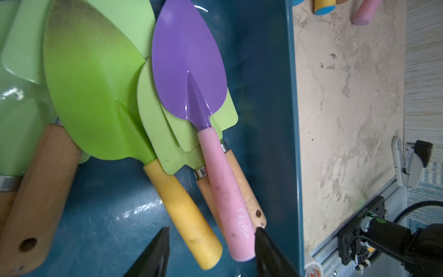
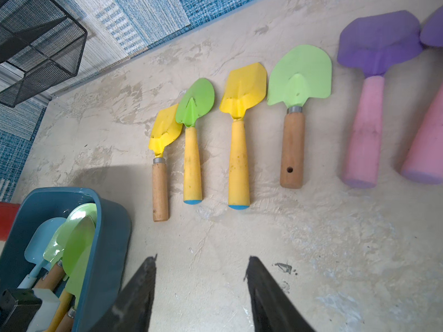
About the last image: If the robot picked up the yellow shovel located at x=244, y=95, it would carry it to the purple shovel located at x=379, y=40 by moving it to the right in the frame.
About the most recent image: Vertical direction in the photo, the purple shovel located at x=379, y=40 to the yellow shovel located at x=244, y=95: down.
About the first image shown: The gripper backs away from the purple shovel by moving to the right.
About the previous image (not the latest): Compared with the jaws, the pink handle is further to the right in the image.
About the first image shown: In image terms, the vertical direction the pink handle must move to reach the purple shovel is up.
